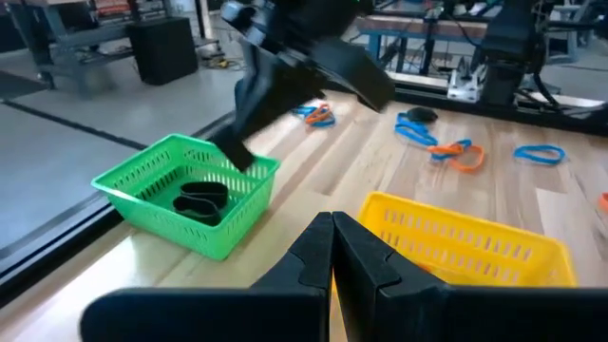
Measured from the camera, the spot at [128, 266] is 0.28 m away.
The image puts the spot at [328, 163] at a depth of 0.42 m.
The camera depth at the spot at [124, 145] is 2.18 m.
In camera coordinates, the spot at [308, 191] has a depth of 0.37 m.
The spot at [466, 207] has a depth from the camera of 0.35 m.
Looking through the camera, the spot at [200, 55] is about 4.06 m away.
